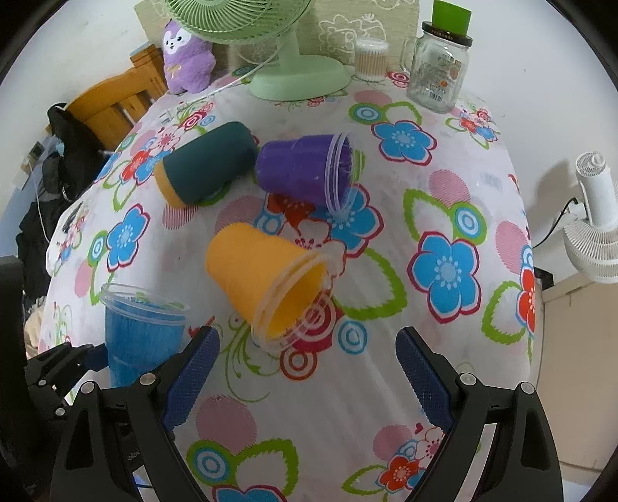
Would an on-camera flash light the purple cup at pixel 305,172 more strongly than the green desk fan?
Answer: yes
To move the purple cup at pixel 305,172 onto the spot of the dark teal cup at pixel 205,168 by the shortest path, which way does it go in the image, left or right?
Answer: left
Would the orange cup at pixel 267,282 need a longer hook than the green desk fan to pull it in to the camera?
Answer: no
